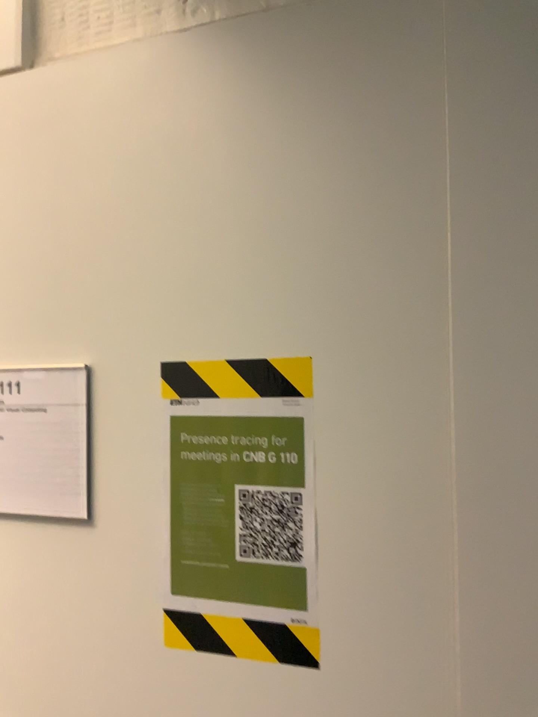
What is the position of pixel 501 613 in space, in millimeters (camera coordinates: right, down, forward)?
(251, 282, 644)

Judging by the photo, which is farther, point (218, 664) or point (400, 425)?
point (218, 664)

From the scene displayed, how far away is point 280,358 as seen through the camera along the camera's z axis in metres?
0.74

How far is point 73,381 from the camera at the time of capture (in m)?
0.84

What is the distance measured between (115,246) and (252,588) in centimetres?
49

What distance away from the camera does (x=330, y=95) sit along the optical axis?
727mm

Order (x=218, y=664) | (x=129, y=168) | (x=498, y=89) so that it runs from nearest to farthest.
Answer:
1. (x=498, y=89)
2. (x=218, y=664)
3. (x=129, y=168)

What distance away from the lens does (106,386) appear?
2.72 ft

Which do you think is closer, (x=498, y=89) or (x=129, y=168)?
(x=498, y=89)

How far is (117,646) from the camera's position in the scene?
0.81 m

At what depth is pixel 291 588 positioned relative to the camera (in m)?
0.73

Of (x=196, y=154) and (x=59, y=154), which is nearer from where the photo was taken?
(x=196, y=154)

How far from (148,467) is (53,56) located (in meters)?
0.64

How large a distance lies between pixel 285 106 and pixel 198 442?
0.44 metres

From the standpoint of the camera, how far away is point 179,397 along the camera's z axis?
0.78 meters

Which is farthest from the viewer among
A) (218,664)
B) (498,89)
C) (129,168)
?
(129,168)

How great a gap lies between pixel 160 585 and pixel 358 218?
1.75 feet

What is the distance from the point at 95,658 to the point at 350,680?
14.1 inches

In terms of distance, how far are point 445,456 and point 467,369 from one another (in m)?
0.10

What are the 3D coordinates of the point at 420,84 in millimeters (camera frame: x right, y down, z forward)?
(175, -306, 688)

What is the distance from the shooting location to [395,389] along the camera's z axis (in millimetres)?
690

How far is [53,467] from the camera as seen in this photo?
849mm

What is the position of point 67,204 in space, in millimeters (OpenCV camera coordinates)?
(-287, -209, 859)
